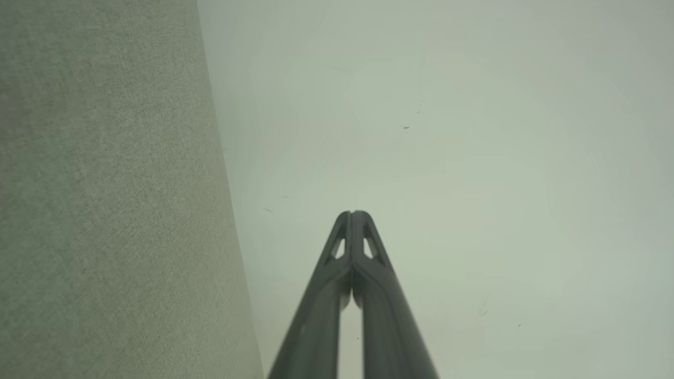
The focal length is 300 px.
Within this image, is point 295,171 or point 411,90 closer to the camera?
point 411,90

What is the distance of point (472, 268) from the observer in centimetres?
60.6

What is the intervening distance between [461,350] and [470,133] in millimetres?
586

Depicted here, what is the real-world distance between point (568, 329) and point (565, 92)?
22.67 inches

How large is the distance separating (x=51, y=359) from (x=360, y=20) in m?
0.439

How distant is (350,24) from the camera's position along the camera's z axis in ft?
1.317

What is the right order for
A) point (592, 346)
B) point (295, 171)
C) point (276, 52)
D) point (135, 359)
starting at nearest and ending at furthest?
point (135, 359)
point (276, 52)
point (295, 171)
point (592, 346)

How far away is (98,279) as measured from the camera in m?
0.164

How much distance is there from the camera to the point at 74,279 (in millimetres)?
149

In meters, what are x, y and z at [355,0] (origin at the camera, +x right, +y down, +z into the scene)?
(0.023, -0.249, 0.387)

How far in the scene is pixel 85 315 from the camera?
0.157 m

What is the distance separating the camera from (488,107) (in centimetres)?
44.3

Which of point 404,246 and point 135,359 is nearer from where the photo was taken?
point 135,359

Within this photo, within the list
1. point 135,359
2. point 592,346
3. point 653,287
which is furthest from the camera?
point 592,346

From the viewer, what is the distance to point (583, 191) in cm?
49.3

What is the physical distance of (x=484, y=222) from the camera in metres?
0.547

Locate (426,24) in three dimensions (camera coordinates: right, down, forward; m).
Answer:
(0.121, -0.224, 0.395)

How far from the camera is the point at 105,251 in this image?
0.168 m

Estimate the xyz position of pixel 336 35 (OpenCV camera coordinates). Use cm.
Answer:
(-0.1, -21.4, 40.9)

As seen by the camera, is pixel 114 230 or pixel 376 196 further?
pixel 376 196

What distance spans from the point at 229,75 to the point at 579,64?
0.504 m

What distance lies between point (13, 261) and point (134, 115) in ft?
0.334

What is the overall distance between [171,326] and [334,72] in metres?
0.367
